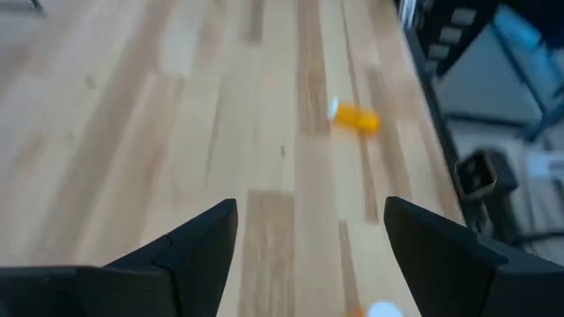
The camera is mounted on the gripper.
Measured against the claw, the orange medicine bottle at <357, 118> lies right.
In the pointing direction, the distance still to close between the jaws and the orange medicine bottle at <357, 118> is 23.8 cm.
